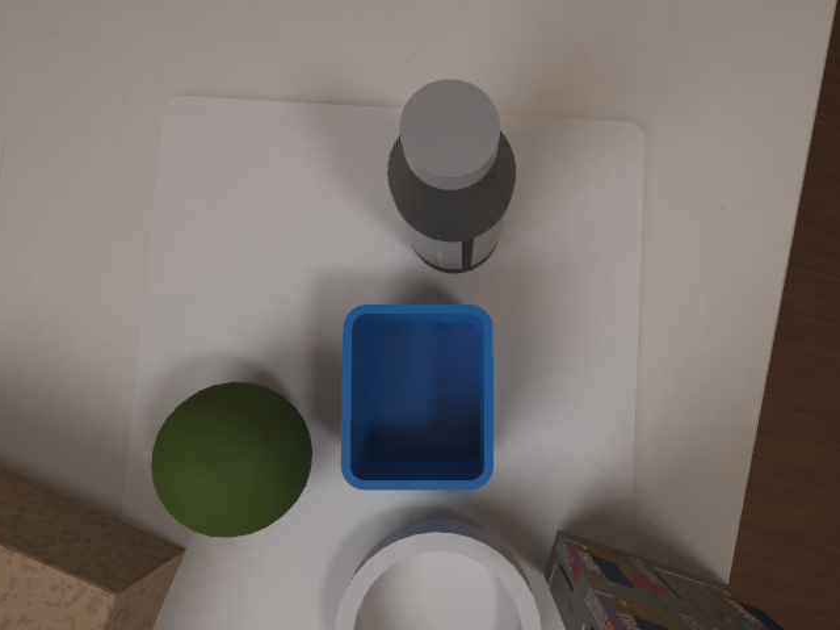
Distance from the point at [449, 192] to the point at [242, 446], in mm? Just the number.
132
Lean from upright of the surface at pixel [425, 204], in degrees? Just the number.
21
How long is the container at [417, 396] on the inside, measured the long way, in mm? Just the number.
67
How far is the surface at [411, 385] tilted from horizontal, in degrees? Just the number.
0
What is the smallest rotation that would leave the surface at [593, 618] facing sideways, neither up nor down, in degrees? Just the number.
0
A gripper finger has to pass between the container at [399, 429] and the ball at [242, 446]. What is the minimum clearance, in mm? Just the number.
18
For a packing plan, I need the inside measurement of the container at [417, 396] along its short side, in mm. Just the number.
54
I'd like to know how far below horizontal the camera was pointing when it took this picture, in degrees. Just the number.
84
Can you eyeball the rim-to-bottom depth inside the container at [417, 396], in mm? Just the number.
54
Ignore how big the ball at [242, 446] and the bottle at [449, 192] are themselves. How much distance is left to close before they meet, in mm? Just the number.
90
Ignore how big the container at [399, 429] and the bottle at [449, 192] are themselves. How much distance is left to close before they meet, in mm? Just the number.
21
